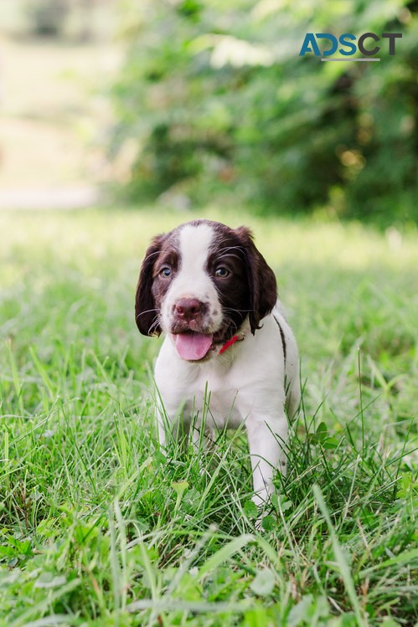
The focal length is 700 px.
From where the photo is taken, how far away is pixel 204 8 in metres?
10.2

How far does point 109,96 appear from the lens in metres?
13.1

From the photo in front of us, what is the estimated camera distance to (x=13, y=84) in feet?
94.8

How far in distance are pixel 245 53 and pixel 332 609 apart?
655cm

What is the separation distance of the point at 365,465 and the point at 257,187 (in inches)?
332

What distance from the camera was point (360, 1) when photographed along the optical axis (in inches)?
272

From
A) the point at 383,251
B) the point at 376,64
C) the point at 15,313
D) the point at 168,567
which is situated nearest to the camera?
the point at 168,567

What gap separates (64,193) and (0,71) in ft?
46.6

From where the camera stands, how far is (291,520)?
2043 mm

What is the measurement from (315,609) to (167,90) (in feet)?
41.9

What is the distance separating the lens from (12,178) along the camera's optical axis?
22.0m

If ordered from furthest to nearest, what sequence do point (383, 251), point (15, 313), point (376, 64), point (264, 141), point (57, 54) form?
1. point (57, 54)
2. point (264, 141)
3. point (376, 64)
4. point (383, 251)
5. point (15, 313)

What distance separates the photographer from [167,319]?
2.24 meters

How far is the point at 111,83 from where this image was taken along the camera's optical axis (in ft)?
42.8

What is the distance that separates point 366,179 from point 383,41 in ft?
6.86

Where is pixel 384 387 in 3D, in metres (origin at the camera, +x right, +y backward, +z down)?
(0.78, -3.13, 0.33)

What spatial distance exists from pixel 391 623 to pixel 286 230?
6.84 meters

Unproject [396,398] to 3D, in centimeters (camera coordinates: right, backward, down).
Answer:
(90, -336, 41)

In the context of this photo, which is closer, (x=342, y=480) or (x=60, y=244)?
(x=342, y=480)

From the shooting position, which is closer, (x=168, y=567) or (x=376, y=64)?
(x=168, y=567)

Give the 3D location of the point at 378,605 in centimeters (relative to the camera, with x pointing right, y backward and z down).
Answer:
(42, -174, 72)

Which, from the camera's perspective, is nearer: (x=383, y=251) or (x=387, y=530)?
(x=387, y=530)

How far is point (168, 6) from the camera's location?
13.5 meters
